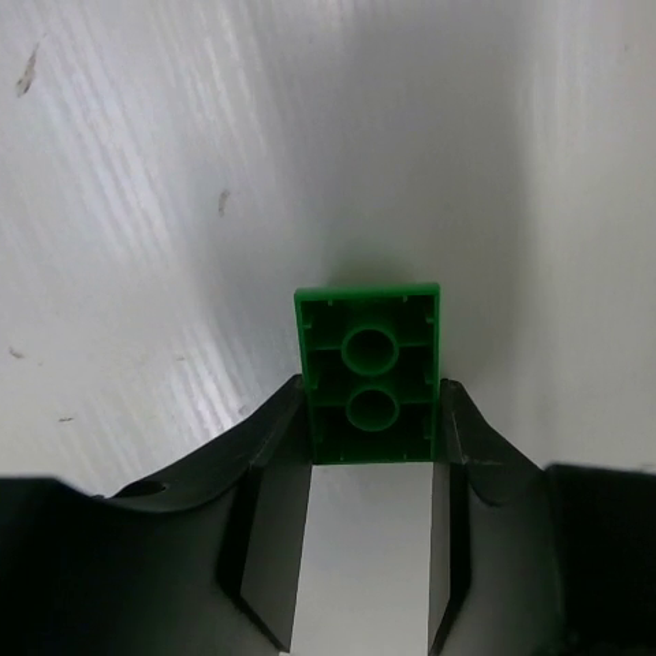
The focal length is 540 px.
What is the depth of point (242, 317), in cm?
14.2
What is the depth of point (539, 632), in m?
0.042
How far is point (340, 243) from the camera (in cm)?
13.3
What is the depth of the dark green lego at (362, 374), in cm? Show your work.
Physical span ~ 3.2 cm
Endpoints: (303, 376), (438, 372)
Span in pixels = sqrt((438 - 303)**2 + (376 - 372)**2) = 135 px
Depth = focal length * physical span / span in pixels = 540 * 3.2 / 135 = 12.8 cm
